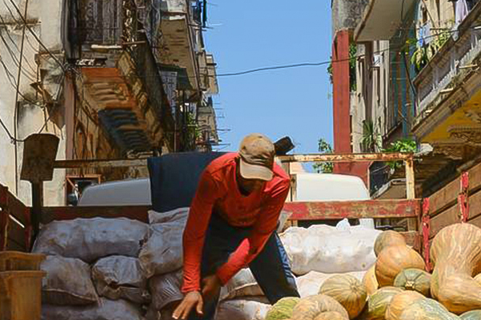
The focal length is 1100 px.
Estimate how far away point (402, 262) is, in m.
6.17
